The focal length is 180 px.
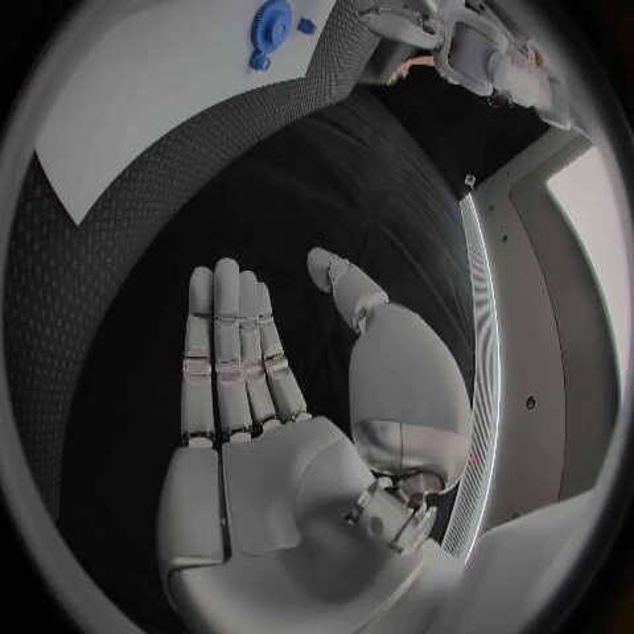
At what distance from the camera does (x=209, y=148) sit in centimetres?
17.8

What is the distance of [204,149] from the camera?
171 mm

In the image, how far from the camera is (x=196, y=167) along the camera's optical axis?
179 mm

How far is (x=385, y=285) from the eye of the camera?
892 millimetres

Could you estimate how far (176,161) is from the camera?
142 mm

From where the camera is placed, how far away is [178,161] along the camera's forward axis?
146 mm

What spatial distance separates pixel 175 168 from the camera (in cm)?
14.6

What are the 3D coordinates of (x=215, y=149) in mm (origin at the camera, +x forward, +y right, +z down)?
(192, -138, -193)

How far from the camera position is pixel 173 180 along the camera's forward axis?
15.5cm

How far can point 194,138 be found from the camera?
14.4cm
